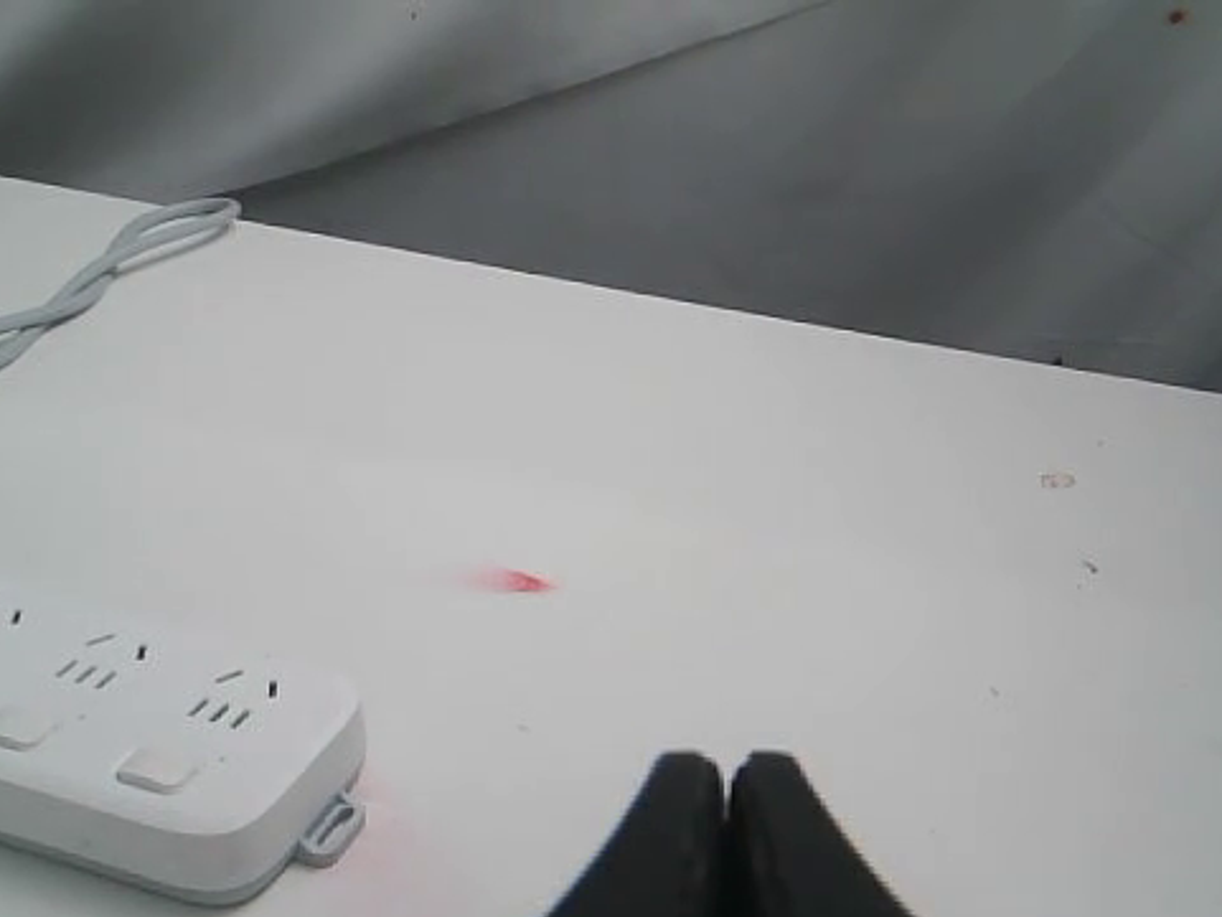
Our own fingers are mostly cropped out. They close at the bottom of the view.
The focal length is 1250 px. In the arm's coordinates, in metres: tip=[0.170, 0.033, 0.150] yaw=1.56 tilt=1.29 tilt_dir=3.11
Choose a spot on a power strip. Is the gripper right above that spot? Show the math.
Power strip: at (179, 763)
Spot straight below the gripper: below the picture
Offset right in the picture ≈ -0.123 m
Offset up in the picture ≈ 0.151 m
Picture right, in the arm's axes = (cos(yaw), sin(yaw)) = (cos(1.56), sin(1.56)) = (0.011, 1.000)
Picture up, in the arm's axes = (-sin(yaw), cos(yaw)) = (-1.000, 0.011)
Move = offset right · picture right + offset up · picture up = -0.123 · (0.011, 1.000) + 0.151 · (-1.000, 0.011) = (-0.152, -0.121) m
Target = tip + move = (0.170, 0.033) + (-0.152, -0.121) = (0.018, -0.088) m
Distance to move = √((-0.152)² + (-0.121)²) = 0.194 m
Lined up (within 0.02 m)? 0.194 ≥ 0.02, so no
